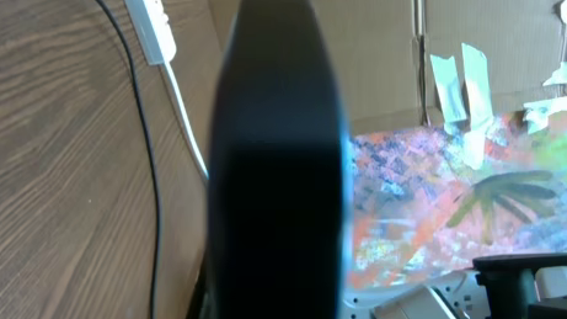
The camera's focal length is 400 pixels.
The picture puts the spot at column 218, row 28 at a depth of 34.5 inches.
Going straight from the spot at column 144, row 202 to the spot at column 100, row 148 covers 3.7 inches.
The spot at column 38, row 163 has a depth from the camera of 11.6 inches.
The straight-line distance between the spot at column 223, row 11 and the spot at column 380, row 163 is 21.0 inches.
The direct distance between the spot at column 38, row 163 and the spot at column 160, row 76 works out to 10.5 inches.
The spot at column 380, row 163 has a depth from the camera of 40.9 inches.
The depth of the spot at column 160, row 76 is 21.0 inches.
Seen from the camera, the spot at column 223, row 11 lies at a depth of 33.8 inches.
